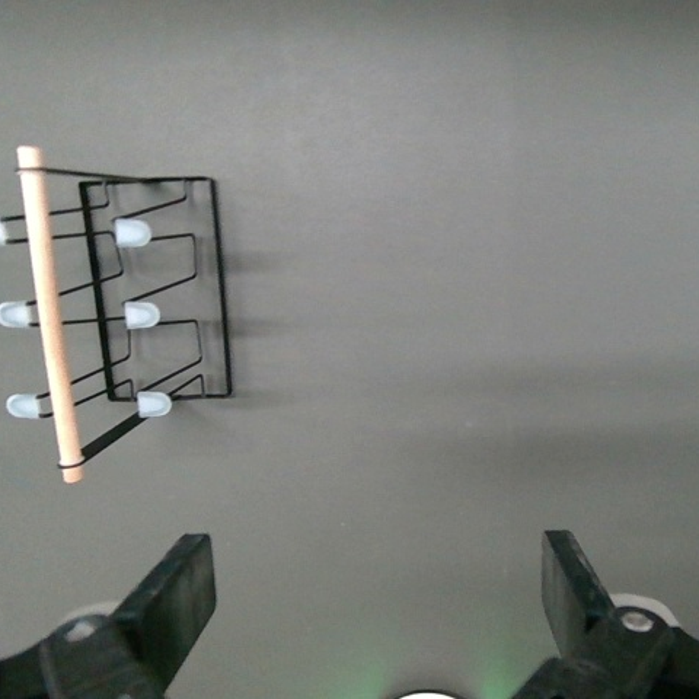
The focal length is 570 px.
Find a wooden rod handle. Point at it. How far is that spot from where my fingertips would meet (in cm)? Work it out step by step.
Where the fingertips would meet: at (379, 569), depth ~ 16.4 cm
Wooden rod handle: at (29, 156), depth ~ 36.4 cm
Ahead = object depth - fingertip depth = 36.4 - 16.4 = 20.0 cm
Right of the fingertips ~ -24.1 cm
Down from the fingertips ~ -19.2 cm
Straight-line distance = sqrt(ahead**2 + right**2 + down**2) = sqrt(20.0**2 + (-24.1)**2 + (-19.2)**2) = 36.7 cm
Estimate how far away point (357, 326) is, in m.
0.587
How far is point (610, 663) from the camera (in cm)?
9.4
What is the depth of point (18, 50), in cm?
53.6
